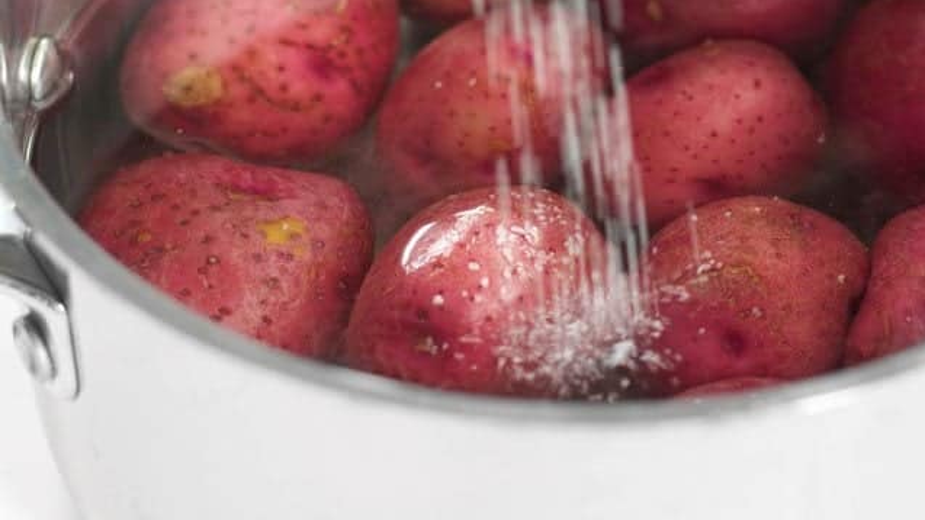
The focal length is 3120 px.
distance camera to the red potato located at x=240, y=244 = 64 cm
